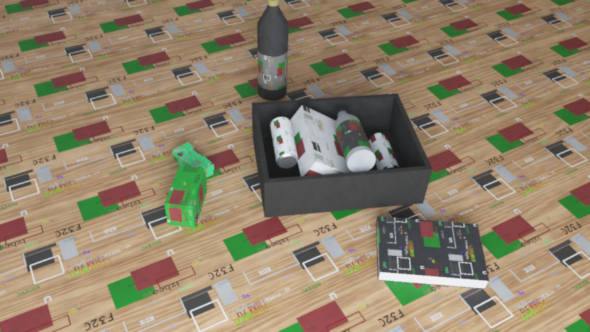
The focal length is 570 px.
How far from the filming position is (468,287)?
126.2 centimetres

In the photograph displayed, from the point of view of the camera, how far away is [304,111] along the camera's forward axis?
1.46 meters

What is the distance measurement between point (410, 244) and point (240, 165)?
1.619 feet

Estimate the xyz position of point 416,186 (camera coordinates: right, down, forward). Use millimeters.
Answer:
(295, 49, 1391)

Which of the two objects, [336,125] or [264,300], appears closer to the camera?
[264,300]

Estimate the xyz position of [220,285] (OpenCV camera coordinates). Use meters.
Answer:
(-0.162, 0.259, 1.244)

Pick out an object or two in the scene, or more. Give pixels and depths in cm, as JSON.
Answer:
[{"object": "box", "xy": [186, 197], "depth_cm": 132.5}, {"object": "bottle", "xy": [353, 141], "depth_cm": 135.9}, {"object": "book", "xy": [430, 253], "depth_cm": 128.9}]

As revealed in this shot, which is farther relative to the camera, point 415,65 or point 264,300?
point 415,65

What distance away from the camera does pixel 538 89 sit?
1812mm

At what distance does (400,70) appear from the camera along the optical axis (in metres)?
1.86

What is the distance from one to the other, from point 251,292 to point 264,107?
0.51 m

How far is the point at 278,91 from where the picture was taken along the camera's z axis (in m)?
1.70

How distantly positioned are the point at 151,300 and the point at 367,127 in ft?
2.51

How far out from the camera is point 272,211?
4.517 ft

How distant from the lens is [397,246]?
4.268 ft

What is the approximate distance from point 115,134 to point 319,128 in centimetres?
57.7

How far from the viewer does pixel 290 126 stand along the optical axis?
145.2 centimetres

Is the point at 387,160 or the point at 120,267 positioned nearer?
the point at 120,267
